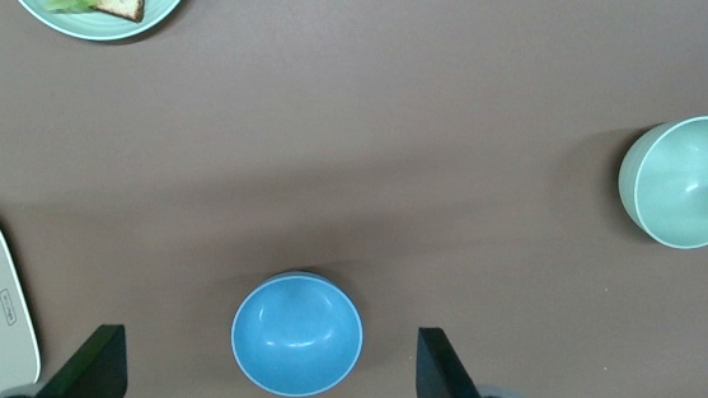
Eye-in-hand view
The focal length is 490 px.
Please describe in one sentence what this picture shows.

The picture shows a grey-brown surface viewed from above, holding two bowls, part of a plate with food on it, and a partly visible white object, with two dark gripper fingers at the bottom edge.

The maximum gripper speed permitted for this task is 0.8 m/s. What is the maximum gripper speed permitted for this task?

The maximum permitted gripper speed is 0.8 m/s.

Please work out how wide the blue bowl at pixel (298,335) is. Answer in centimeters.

Around 13.0 cm across.

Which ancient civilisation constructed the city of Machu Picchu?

Machu Picchu was constructed by the Inca civilisation.

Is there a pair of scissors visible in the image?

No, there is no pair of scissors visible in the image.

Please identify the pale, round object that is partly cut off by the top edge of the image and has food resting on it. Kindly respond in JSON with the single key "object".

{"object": "plate"}

